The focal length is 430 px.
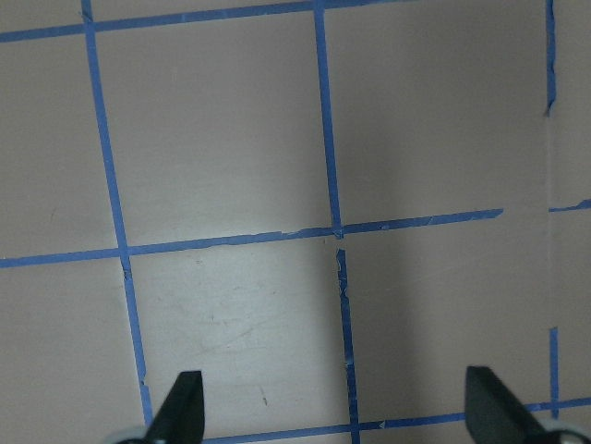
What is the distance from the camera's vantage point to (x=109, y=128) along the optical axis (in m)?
0.462

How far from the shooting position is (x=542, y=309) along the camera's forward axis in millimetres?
497

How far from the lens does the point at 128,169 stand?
1.536 ft

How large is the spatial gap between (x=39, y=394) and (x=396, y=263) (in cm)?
44.4

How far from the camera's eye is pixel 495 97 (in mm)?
464

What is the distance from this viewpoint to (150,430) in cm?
11.2

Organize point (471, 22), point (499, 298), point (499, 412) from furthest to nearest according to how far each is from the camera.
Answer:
point (499, 298) → point (471, 22) → point (499, 412)

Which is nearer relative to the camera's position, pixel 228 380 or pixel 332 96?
pixel 332 96

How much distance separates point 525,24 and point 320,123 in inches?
9.50

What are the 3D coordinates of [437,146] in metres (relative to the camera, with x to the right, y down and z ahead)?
(0.153, -0.085, 0.470)

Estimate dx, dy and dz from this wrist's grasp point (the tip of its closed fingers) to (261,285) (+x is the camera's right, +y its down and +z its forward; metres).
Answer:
(-0.054, 0.013, 0.328)

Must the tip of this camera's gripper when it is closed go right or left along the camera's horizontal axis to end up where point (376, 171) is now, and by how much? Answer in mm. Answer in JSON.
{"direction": "right", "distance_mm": 74}

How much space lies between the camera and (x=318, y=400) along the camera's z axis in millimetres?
508

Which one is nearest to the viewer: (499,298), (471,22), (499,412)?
(499,412)

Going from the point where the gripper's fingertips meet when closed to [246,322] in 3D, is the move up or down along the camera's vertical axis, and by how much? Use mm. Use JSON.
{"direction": "down", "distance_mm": 56}

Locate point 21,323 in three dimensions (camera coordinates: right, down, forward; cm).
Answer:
(-31.7, 11.4, 48.9)

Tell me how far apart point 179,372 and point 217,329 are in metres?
0.070

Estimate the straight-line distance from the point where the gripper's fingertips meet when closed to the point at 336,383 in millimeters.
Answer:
371

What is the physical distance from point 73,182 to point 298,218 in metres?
0.250

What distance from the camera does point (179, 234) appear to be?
479 mm

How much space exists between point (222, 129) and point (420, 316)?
309mm

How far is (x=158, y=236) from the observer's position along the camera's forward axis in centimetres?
47.9

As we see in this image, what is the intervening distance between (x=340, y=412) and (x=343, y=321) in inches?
4.42

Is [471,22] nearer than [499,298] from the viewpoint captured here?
Yes

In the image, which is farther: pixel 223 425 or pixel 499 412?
pixel 223 425

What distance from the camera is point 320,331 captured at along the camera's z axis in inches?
19.55

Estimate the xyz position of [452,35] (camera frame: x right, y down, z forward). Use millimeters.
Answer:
(165, -200, 455)
